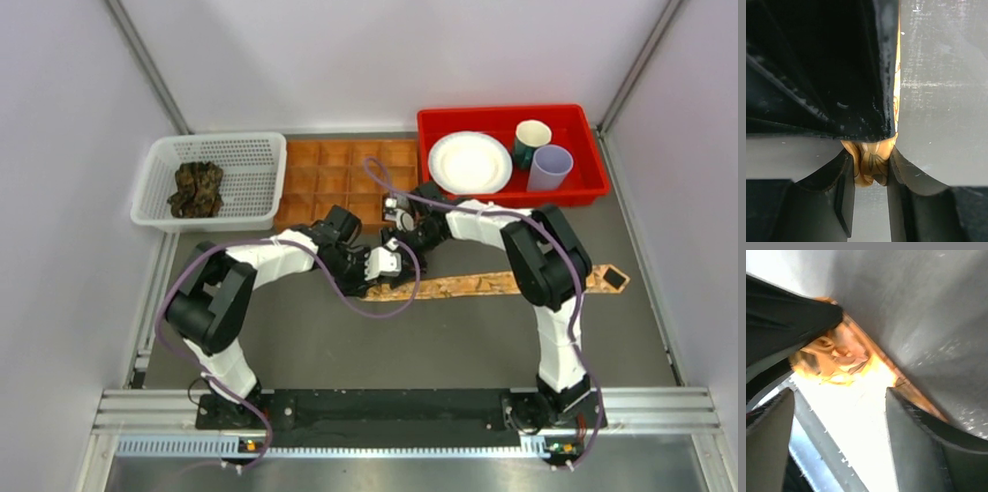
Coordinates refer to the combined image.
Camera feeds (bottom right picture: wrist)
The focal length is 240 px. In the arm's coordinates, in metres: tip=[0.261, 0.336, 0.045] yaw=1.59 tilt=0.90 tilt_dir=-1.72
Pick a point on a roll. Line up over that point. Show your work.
Roll: at (834, 353)
Going straight down, the gripper lands at: (875, 369)
Gap right in the image ~ -0.018 m
Gap up in the image ~ 0.013 m
Image right, in the arm's axes = (cos(yaw), sin(yaw)) = (cos(1.59), sin(1.59)) = (-0.019, 1.000)
Image up, in the arm's axes = (-sin(yaw), cos(yaw)) = (-1.000, -0.019)
Move = gap right * image right + gap up * image up = -0.018 * (-0.019, 1.000) + 0.013 * (-1.000, -0.019) = (-0.013, -0.018) m
Target = tip + move = (0.261, 0.336) + (-0.013, -0.018) = (0.248, 0.318) m
Distance to move = sqrt((-0.013)**2 + (-0.018)**2) = 0.022 m
Lined up before the move (within 0.02 m)? 0.022 >= 0.02, so no
